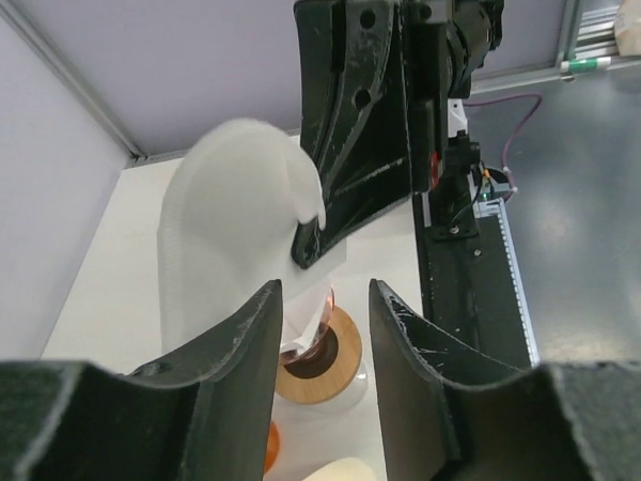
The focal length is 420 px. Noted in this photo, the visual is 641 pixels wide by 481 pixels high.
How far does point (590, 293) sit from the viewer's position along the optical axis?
55.9 cm

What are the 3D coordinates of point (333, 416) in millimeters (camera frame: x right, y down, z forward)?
(18, 241, 570)

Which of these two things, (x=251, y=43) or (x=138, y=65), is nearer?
(x=251, y=43)

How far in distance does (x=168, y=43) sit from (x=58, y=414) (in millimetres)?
975

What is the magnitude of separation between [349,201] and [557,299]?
485 mm

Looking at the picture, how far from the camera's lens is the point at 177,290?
13.4 centimetres

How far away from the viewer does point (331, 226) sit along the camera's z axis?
204 millimetres

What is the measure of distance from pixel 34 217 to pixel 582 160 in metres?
1.013

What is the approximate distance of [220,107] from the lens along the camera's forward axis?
98.1cm

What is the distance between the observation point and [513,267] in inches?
24.02

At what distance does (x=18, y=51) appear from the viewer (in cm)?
83.2

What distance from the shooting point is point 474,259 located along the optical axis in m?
0.636

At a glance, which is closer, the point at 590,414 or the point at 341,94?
the point at 590,414

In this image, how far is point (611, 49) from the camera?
797 millimetres

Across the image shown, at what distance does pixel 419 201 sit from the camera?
0.733 m

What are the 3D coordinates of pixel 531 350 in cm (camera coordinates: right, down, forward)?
(27.8, 14.4, 54.0)

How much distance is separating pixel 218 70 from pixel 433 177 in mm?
806

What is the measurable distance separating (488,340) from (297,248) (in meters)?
0.462

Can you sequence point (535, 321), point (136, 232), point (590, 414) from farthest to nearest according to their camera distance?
point (136, 232)
point (535, 321)
point (590, 414)

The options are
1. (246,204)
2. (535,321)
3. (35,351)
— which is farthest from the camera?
(35,351)

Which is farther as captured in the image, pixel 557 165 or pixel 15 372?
pixel 557 165

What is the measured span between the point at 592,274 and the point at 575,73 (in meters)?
0.447

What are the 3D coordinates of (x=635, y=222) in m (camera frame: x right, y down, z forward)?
(0.461, -0.026, 0.596)
